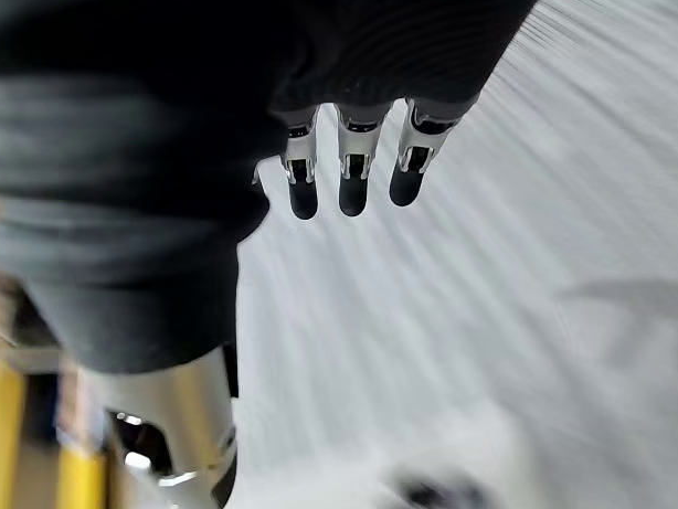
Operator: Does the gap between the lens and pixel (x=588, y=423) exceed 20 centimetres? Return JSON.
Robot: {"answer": true}
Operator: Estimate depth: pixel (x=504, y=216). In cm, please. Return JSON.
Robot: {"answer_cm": 58.3}
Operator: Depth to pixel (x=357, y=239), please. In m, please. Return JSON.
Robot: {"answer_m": 0.817}
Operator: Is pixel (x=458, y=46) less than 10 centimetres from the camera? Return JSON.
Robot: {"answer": true}
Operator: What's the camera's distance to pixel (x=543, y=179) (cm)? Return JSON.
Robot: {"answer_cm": 54.9}
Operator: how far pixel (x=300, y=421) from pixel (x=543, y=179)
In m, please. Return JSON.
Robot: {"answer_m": 0.783}
